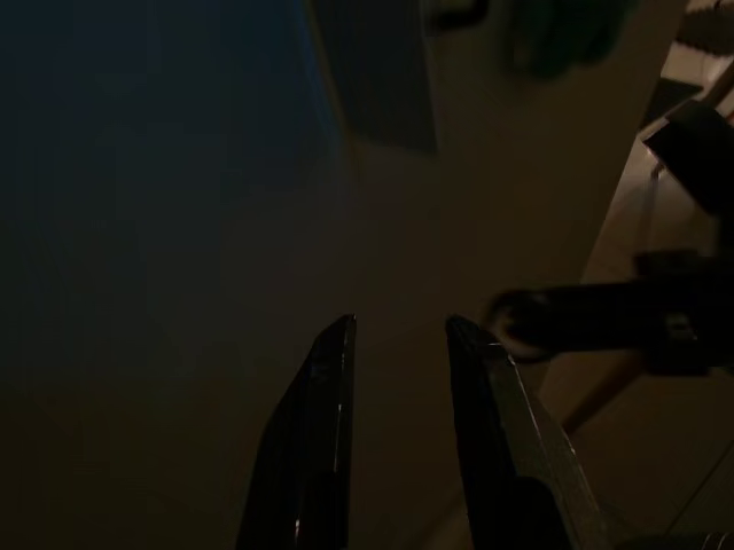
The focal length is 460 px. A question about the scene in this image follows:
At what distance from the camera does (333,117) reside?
0.235 meters

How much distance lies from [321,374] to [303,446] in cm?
1.6

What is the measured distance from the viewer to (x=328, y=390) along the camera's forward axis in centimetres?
8.1

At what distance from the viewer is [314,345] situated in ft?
0.309

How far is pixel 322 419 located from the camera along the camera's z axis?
7.5 centimetres

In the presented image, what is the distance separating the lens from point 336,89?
22.5 cm

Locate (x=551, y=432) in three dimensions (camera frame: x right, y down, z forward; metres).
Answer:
(0.029, 0.025, 0.072)

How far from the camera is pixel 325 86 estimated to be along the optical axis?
222mm

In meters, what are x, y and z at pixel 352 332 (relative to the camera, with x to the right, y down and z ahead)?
(-0.003, 0.013, 0.101)

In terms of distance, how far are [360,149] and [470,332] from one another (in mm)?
183

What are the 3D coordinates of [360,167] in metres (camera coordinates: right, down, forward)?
(-0.004, -0.062, 0.264)

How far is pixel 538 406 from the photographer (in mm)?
76

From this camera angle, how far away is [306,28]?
7.85 inches

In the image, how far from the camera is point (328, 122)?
0.234 meters

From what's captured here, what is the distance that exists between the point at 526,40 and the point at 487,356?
0.275m
